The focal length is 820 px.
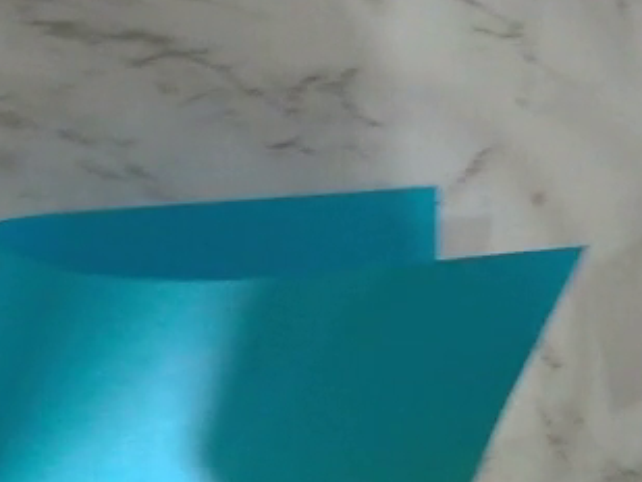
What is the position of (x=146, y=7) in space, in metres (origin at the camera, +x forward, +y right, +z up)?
(0.123, -0.026, 0.035)

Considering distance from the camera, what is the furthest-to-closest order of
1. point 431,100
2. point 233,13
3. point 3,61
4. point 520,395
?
point 520,395
point 431,100
point 233,13
point 3,61

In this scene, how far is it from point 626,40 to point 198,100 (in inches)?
4.83

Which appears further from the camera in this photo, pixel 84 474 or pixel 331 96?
pixel 331 96

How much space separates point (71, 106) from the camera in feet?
0.38

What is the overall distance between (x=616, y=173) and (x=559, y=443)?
6.9 centimetres

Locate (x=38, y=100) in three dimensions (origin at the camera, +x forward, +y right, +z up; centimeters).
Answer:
(11.4, -3.9, 1.9)

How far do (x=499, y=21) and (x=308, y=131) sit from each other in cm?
5.6

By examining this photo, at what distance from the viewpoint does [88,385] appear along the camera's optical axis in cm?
11.4

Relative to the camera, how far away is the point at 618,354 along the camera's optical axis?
21.2 centimetres

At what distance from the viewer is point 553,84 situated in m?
0.18

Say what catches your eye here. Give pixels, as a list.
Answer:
- paper (262, 358)

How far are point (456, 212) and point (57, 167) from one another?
0.08 m

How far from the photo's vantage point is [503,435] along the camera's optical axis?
0.18m

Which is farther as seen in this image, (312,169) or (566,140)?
(566,140)

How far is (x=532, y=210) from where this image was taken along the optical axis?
18.4 centimetres

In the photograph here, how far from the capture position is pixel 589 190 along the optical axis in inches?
7.78

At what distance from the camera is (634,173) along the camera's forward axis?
210mm
